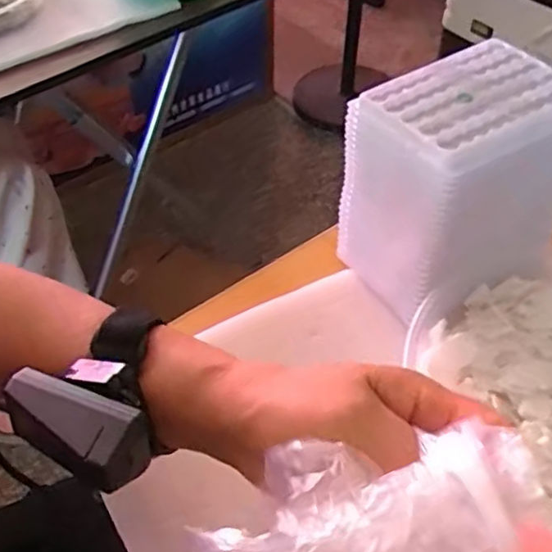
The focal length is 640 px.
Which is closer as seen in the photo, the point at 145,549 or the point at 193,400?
the point at 193,400

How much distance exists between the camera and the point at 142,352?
304 mm

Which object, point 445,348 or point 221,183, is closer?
point 445,348

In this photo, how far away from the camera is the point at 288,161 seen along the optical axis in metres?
1.67

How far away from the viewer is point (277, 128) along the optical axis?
5.540 ft

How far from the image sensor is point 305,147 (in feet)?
5.50

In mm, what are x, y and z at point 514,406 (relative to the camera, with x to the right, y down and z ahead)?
(151, 83, 414)

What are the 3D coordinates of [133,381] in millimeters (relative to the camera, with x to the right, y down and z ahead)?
(-68, 50, 300)

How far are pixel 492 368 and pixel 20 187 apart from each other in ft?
2.48

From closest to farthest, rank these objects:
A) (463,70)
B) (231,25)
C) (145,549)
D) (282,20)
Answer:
(145,549), (463,70), (231,25), (282,20)

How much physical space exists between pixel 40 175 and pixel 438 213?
0.74 metres

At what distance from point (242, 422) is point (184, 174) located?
1369 mm

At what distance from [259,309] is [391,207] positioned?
0.389 feet

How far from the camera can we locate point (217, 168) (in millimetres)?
1634

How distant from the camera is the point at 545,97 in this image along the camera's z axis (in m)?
0.41

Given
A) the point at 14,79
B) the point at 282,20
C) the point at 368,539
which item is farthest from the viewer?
the point at 282,20

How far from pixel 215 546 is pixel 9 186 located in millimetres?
820

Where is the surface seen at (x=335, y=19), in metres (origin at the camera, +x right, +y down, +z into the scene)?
(0.192, -0.845, 2.120)

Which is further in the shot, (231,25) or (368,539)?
(231,25)

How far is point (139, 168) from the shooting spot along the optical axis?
100.7cm

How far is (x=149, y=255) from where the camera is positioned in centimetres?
145.7

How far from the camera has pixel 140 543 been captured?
0.36m

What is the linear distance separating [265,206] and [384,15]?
91.7 centimetres
